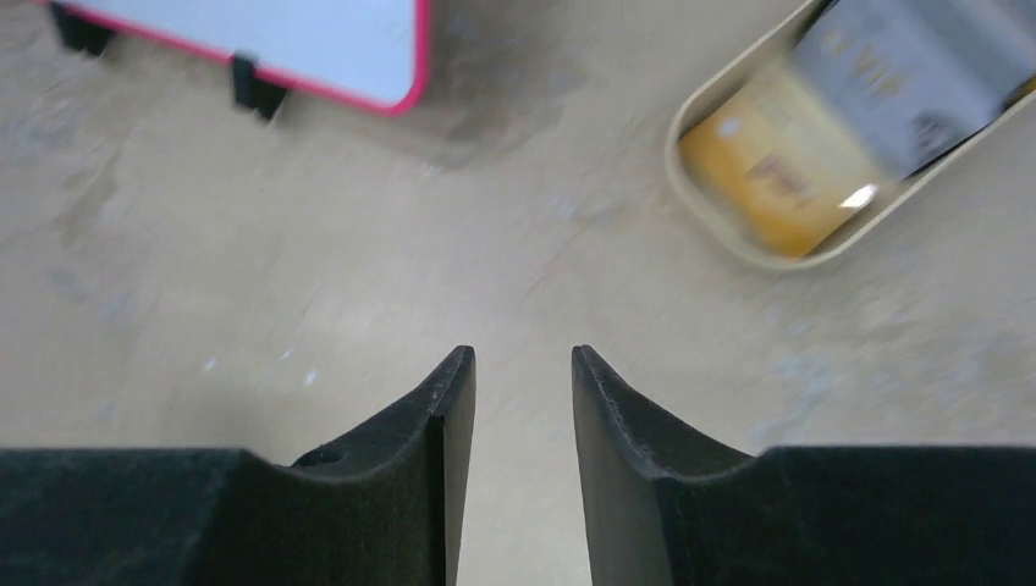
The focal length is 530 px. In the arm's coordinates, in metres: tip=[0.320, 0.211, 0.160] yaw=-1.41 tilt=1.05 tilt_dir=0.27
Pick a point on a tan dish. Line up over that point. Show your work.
Tan dish: pixel (782, 37)
Where the gripper would land: (571, 367)
Offset right in the picture ≈ 0.114 m
Offset up in the picture ≈ 0.169 m
Picture right, in the arm's axes = (cos(yaw), sin(yaw)) = (cos(-1.41), sin(-1.41)) = (0.160, -0.987)
Picture up, in the arm's axes = (-sin(yaw), cos(yaw)) = (0.987, 0.160)
Move = offset right · picture right + offset up · picture up = 0.114 · (0.160, -0.987) + 0.169 · (0.987, 0.160) = (0.185, -0.085) m
New position = tip + move = (0.320, 0.211) + (0.185, -0.085) = (0.505, 0.126) m
Distance to move = √(0.185² + (-0.085)²) = 0.204 m
Lined up before moving (within 0.02 m)? 0.204 ≥ 0.02, so no
